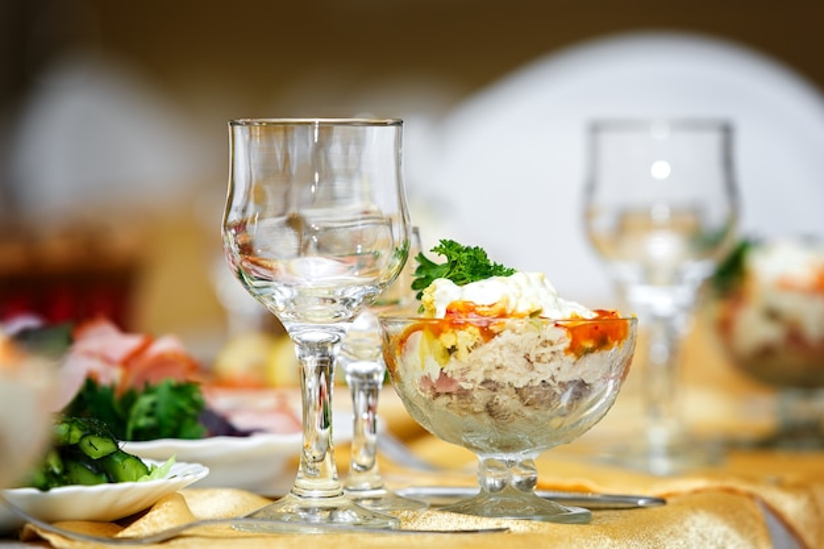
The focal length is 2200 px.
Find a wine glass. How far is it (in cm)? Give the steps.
Pixel: (317, 265)
Opposite edges: (313, 119), (321, 522)
Size in the image = √((321 − 313)² + (522 − 119)²) = 403 px
Real size ≈ 15.9 cm
Depth = focal length × real size / size in the image = 2200 × 15.9 / 403 = 86.8 cm
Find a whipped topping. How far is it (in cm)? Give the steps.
Pixel: (503, 296)
Opposite edges: (423, 292), (595, 313)
Size in the image = √((595 − 423)² + (313 − 292)²) = 173 px
Real size ≈ 6.9 cm
Depth = focal length × real size / size in the image = 2200 × 6.9 / 173 = 87.7 cm
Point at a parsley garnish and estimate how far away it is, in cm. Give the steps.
Pixel: (456, 266)
Opposite edges: (415, 270), (514, 269)
Size in the image = √((514 − 415)² + (270 − 269)²) = 99 px
Real size ≈ 4.0 cm
Depth = focal length × real size / size in the image = 2200 × 4.0 / 99 = 88.9 cm
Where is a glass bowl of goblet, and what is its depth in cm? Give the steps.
Pixel: (510, 394)
Opposite edges: (388, 373), (610, 407)
Size in the image = √((610 − 388)² + (407 − 373)²) = 225 px
Real size ≈ 8.8 cm
Depth = focal length × real size / size in the image = 2200 × 8.8 / 225 = 86.0 cm
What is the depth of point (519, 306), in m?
0.866
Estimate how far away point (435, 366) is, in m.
0.867
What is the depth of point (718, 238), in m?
1.253
